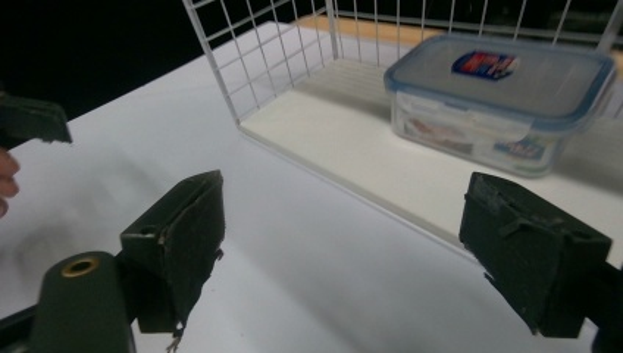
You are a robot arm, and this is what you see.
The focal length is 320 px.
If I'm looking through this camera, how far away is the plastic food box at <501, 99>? 0.187 meters.
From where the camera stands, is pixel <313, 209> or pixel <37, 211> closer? Pixel <313, 209>.
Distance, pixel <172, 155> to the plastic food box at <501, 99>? 0.288 meters.
